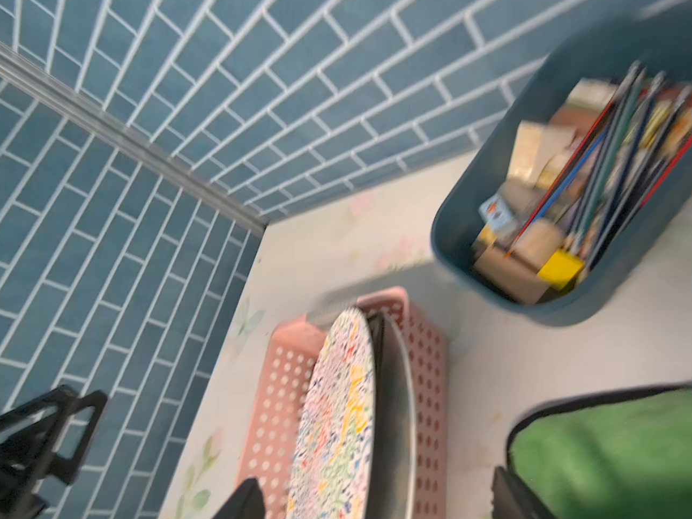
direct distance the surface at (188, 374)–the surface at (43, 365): 0.228 meters
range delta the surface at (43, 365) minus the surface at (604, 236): 0.338 meters
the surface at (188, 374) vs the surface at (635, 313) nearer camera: the surface at (635, 313)
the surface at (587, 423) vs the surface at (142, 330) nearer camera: the surface at (587, 423)
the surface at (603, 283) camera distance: 0.244 meters
